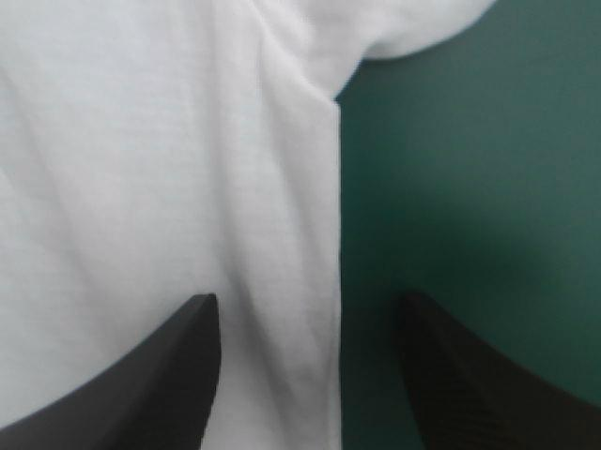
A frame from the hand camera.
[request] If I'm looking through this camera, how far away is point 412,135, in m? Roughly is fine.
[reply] Approximately 0.11 metres.
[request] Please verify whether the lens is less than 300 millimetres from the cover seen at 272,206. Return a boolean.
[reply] true
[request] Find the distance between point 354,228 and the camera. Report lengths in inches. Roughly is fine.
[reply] Its depth is about 5 inches.
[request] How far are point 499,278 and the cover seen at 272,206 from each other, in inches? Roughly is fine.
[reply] ~2 inches
